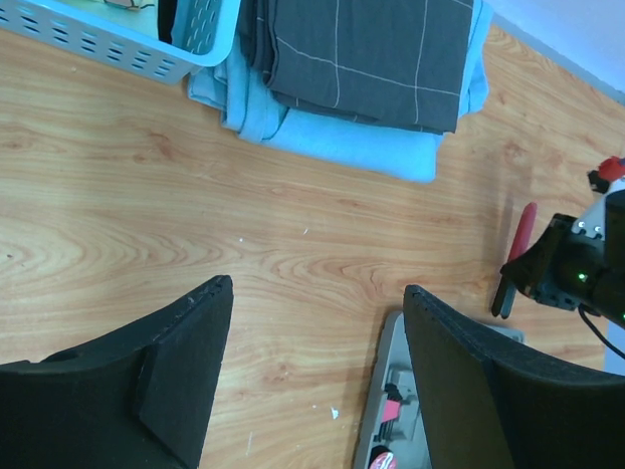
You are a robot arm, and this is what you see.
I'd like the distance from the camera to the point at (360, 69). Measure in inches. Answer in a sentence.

The depth of the point at (360, 69) is 13.2 in.

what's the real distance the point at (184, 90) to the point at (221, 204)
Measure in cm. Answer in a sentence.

distance from the point at (184, 90) to the point at (221, 204) is roughly 9.3 cm

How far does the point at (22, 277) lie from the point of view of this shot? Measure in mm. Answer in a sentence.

From the viewpoint of this photo, the point at (22, 277) is 261 mm away.

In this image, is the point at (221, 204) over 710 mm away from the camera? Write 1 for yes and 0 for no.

0

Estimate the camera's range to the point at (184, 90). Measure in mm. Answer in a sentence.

From the lens, the point at (184, 90) is about 309 mm away.

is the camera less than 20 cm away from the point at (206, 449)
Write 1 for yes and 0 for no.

0

